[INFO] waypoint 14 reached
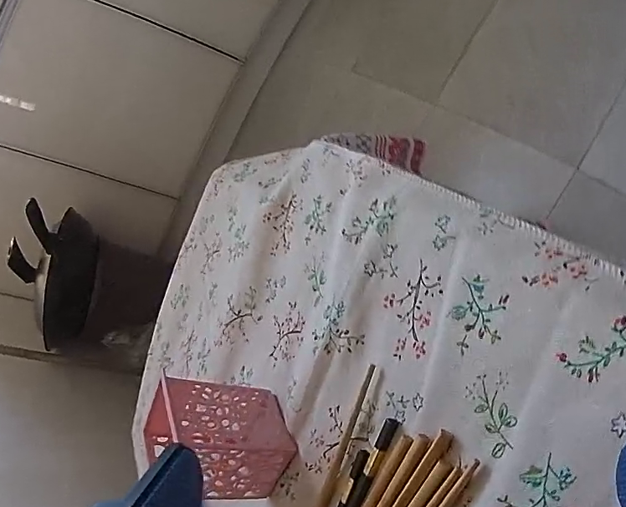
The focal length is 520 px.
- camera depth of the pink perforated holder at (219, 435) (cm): 36.0
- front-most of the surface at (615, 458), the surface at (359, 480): surface at (615, 458)
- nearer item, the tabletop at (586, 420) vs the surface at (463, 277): tabletop at (586, 420)
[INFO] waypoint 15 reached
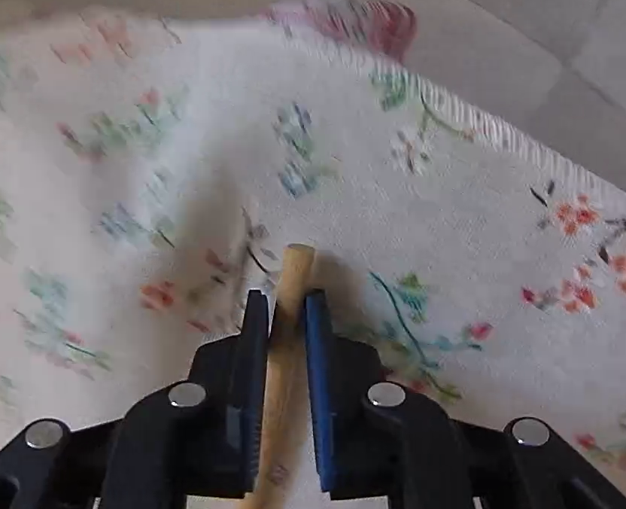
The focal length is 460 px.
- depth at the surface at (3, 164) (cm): 15.8
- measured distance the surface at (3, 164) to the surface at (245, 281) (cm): 11.8
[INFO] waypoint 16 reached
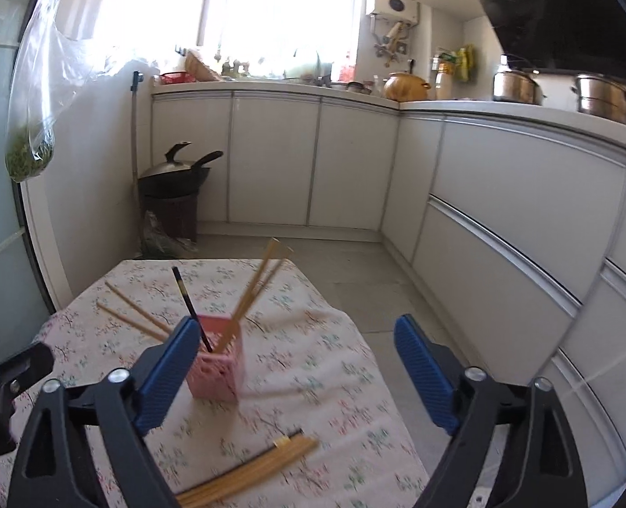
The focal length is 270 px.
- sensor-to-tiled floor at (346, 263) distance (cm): 127.5
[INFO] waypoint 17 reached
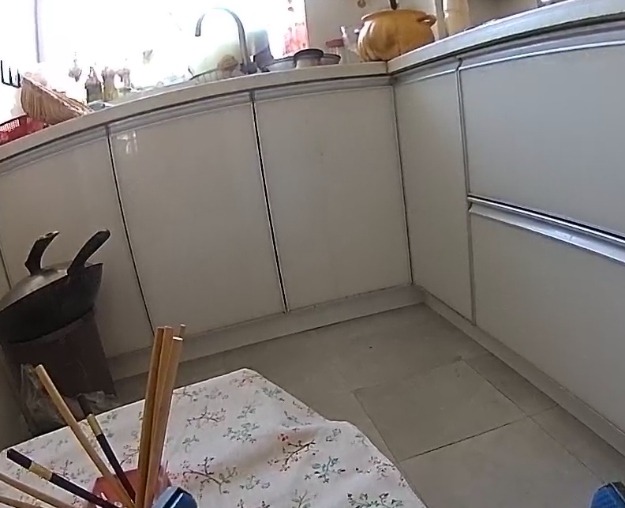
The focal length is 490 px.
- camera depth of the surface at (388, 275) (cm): 150.9
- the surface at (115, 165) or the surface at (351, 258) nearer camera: surface at (115, 165)
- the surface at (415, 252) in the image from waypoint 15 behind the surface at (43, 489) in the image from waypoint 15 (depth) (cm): 6.5
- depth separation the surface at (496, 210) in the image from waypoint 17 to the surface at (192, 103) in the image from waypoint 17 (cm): 30.7
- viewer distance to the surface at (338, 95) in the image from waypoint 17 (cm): 134.9
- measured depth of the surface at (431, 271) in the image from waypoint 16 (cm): 97.6
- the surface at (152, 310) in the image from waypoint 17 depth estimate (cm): 137.0
